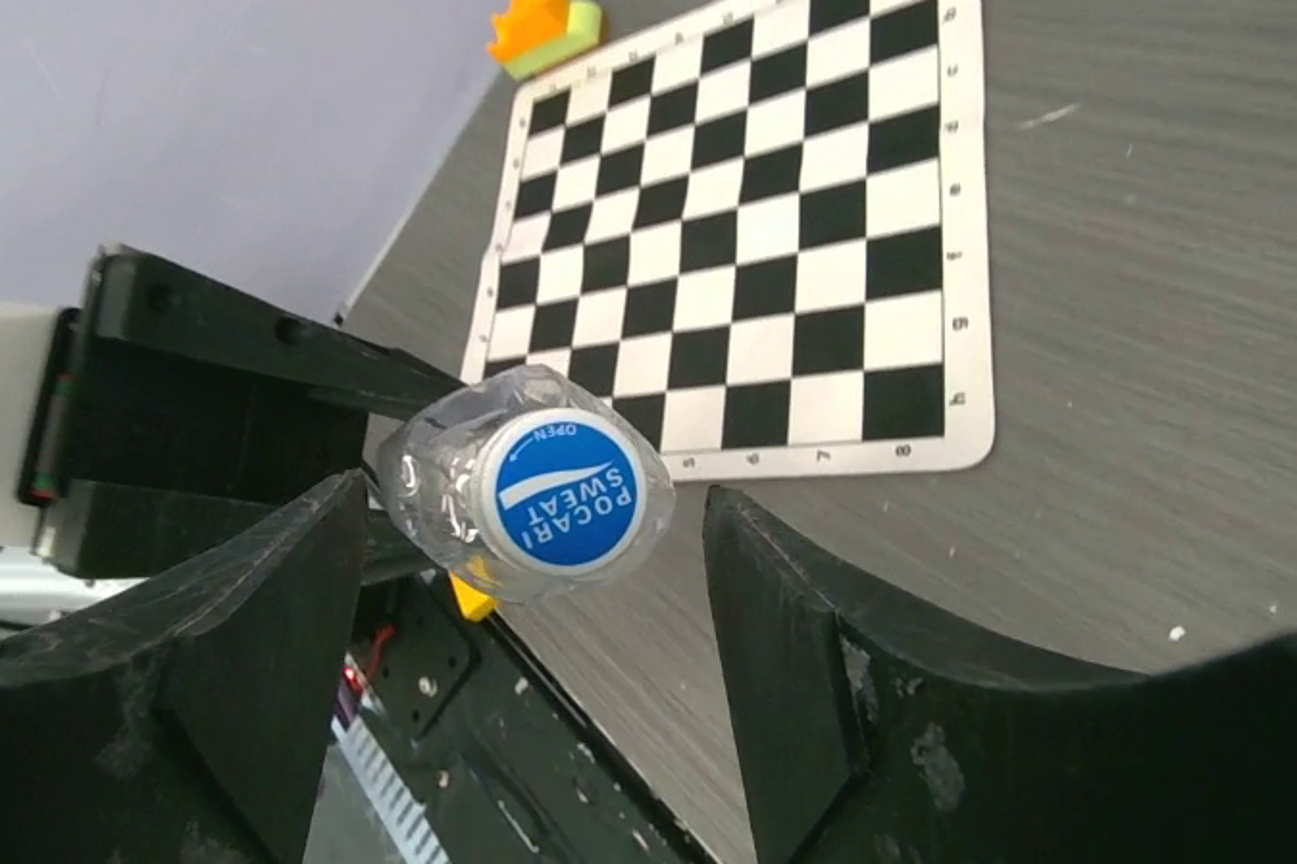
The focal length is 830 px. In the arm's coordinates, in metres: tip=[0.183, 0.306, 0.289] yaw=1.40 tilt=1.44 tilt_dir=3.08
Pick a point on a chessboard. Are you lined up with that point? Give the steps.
Chessboard: at (737, 260)
Where the gripper would land, going straight down: (530, 502)
Offset right in the image: about -0.057 m (measured in the arm's xy plane; from this camera angle, the point appears right of the landing spot)
Offset up in the image: about 0.250 m
Image right, in the arm's axes = (cos(yaw), sin(yaw)) = (cos(1.40), sin(1.40)) = (0.170, 0.985)
Image up, in the arm's axes = (-sin(yaw), cos(yaw)) = (-0.985, 0.170)
Move = offset right * image right + offset up * image up = -0.057 * (0.170, 0.985) + 0.250 * (-0.985, 0.170) = (-0.256, -0.014) m
Goal = tip + move = (0.183, 0.306) + (-0.256, -0.014) = (-0.073, 0.292) m
Distance to move = sqrt((-0.256)^2 + (-0.014)^2) = 0.256 m
Lined up (within 0.02 m)? 0.256 >= 0.02, so no
